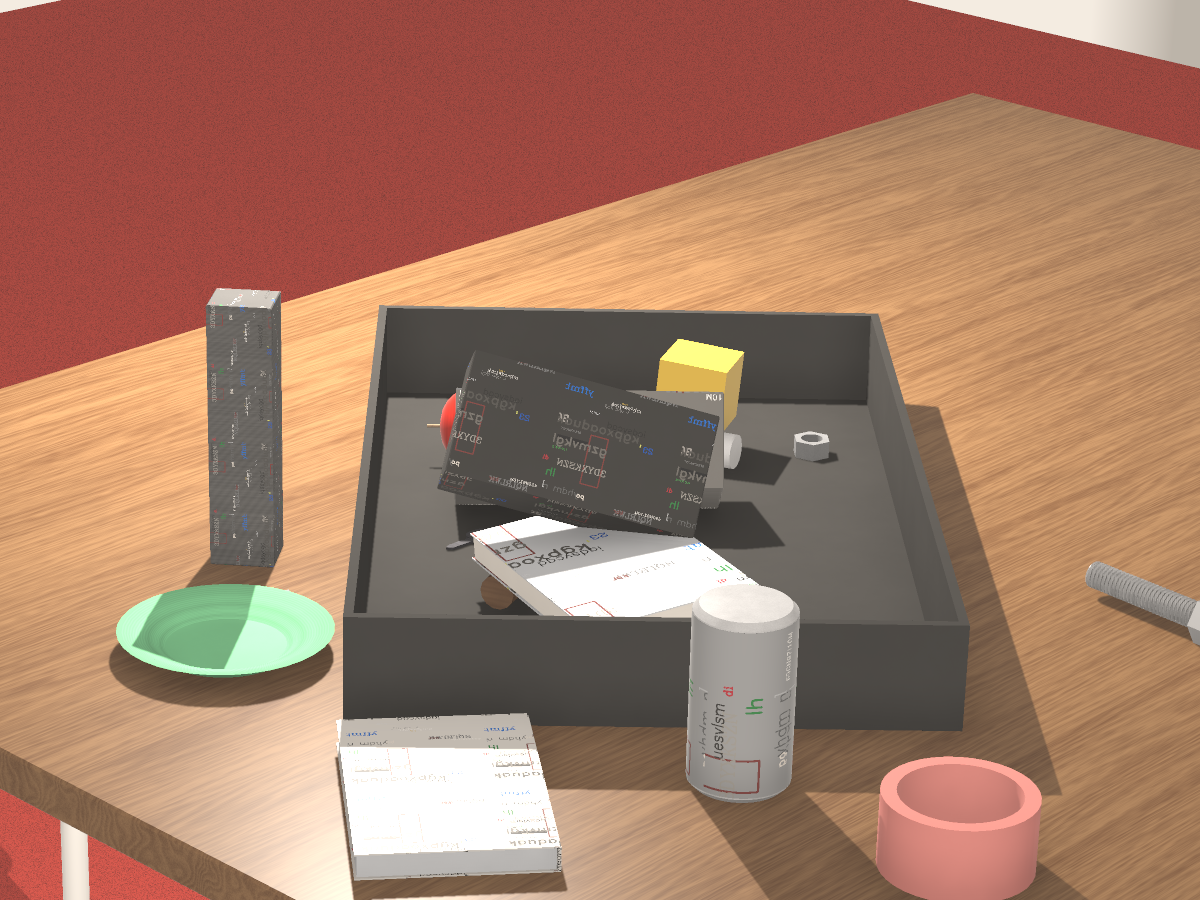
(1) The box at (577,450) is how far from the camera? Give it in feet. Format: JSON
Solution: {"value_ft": 7.6}
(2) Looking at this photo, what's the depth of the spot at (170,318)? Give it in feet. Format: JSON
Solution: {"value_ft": 18.4}
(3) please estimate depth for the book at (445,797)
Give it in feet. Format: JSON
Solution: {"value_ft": 6.7}
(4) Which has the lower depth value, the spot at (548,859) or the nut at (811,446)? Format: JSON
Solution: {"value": "spot at (548,859)"}
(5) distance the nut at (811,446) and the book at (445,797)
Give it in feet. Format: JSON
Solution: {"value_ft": 2.1}
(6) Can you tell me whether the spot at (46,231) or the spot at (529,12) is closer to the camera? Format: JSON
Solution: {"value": "spot at (46,231)"}
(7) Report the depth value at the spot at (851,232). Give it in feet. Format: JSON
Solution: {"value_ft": 10.4}
